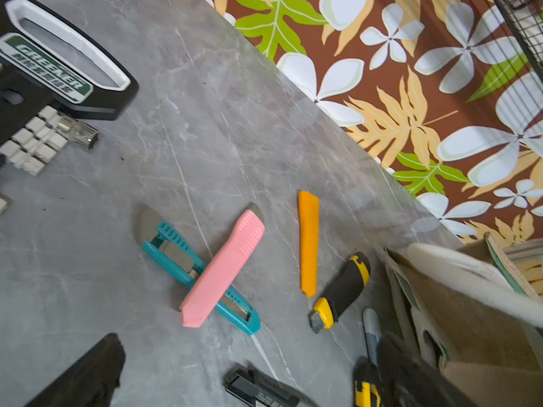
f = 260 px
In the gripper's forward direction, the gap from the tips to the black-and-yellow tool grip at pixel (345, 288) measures 20.4 cm.
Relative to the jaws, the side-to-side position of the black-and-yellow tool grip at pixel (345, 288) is 13.5 cm right.
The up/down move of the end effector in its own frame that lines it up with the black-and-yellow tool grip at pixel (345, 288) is 16.9 cm down.
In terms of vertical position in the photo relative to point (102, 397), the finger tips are further up.
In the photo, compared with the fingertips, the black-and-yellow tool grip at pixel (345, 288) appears higher.
